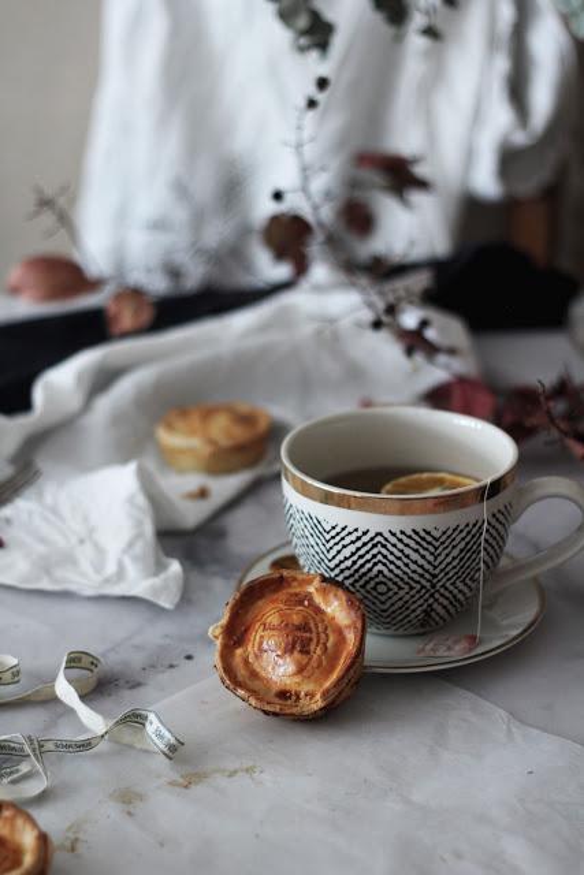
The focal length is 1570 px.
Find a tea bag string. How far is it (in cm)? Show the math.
Position in the image: (482, 562)
Opposite edges: (478, 643), (490, 477)
Size in the image = sqrt((490 - 478)**2 + (643 - 477)**2) = 166 px
Physical size ~ 8.0 cm
Distance = focal length * physical size / size in the image = 1570 * 8.0 / 166 = 75.7 cm
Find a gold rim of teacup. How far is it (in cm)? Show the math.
Position in the image: (398, 501)
Opposite edges: (286, 481), (510, 481)
Size in the image = 510 - 286 = 224 px
Physical size ~ 10.3 cm
Distance = focal length * physical size / size in the image = 1570 * 10.3 / 224 = 72.2 cm
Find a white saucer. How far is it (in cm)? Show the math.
Position in the image: (405, 650)
Opposite edges: (238, 584), (531, 630)
Size in the image = sqrt((531 - 238)**2 + (630 - 584)**2) = 297 px
Physical size ~ 14.3 cm
Distance = focal length * physical size / size in the image = 1570 * 14.3 / 297 = 75.6 cm
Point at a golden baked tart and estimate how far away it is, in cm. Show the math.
Position in the image: (292, 644)
Opposite edges: (218, 647), (364, 641)
Size in the image = sqrt((364 - 218)**2 + (647 - 641)**2) = 146 px
Physical size ~ 6.6 cm
Distance = focal length * physical size / size in the image = 1570 * 6.6 / 146 = 71.0 cm
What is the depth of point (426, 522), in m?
0.72
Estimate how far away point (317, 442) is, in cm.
80.7
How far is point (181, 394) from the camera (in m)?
1.06
